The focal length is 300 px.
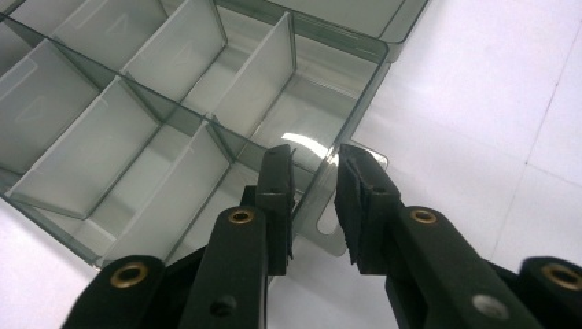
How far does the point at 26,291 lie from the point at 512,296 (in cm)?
18.3

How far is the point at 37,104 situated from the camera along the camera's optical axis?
0.486ft

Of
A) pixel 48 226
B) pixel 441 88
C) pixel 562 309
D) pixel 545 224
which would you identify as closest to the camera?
pixel 562 309

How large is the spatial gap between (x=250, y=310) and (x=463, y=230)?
0.120m

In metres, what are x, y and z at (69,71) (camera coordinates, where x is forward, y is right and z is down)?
(0.153, -0.114, -0.048)

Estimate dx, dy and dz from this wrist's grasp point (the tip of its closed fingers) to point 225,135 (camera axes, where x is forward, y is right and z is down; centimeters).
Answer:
(0.3, -3.4, -1.8)

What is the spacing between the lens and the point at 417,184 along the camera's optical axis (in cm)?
14.2

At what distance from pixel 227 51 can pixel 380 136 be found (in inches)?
4.10

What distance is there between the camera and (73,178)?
5.10 inches

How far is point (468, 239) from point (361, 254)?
0.261 feet

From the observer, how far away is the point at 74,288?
13.5 centimetres

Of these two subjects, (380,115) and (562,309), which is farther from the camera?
(380,115)

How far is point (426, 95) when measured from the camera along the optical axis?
160 millimetres

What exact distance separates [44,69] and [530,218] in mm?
237

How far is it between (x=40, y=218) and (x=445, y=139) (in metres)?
0.176

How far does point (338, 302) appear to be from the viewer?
125mm

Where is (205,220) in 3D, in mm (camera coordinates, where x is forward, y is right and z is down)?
(142, -40, 26)

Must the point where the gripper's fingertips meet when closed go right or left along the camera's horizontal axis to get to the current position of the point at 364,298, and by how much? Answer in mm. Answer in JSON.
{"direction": "right", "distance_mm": 22}

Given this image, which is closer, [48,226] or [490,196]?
[48,226]

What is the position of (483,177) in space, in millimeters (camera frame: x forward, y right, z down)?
(141, 92, 6)

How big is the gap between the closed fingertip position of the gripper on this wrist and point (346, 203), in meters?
0.025

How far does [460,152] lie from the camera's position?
0.480 ft

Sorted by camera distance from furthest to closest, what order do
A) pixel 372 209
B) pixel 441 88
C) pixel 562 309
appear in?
pixel 441 88 → pixel 372 209 → pixel 562 309

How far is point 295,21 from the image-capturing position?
0.135m

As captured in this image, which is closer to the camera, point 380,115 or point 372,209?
point 372,209

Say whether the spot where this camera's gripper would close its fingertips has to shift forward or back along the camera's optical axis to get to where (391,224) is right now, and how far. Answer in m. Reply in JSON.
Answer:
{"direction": "back", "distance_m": 0.041}

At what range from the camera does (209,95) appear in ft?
0.558
